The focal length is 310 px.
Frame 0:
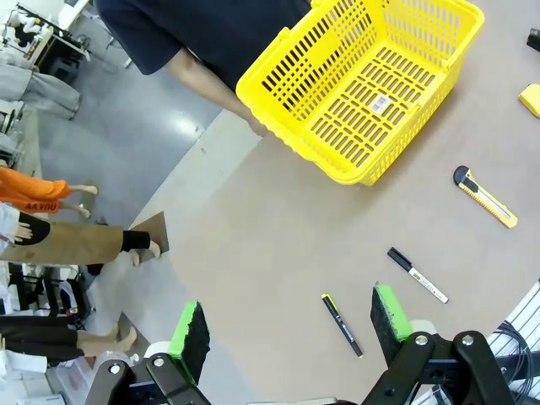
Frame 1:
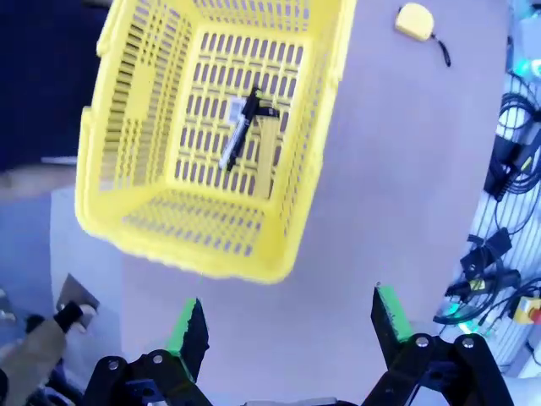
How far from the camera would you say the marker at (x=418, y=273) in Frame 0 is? ~45.8 centimetres
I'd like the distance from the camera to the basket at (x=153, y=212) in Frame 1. ~38.7 centimetres
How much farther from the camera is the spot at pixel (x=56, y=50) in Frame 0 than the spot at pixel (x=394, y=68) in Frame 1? 285.9 centimetres
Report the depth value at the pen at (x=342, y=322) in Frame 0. ~49.7 centimetres
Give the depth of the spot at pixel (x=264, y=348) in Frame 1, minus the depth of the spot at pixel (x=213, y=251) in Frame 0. -11.9 centimetres
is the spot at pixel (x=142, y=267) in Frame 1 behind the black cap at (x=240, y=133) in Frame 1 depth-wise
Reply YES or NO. YES
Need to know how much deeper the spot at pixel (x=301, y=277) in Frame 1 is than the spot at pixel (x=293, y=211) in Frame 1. ~20.9 centimetres
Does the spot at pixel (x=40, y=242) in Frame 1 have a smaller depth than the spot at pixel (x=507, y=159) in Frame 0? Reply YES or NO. NO
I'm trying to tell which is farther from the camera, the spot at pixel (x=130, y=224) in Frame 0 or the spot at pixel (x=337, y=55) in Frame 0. The spot at pixel (x=130, y=224) in Frame 0
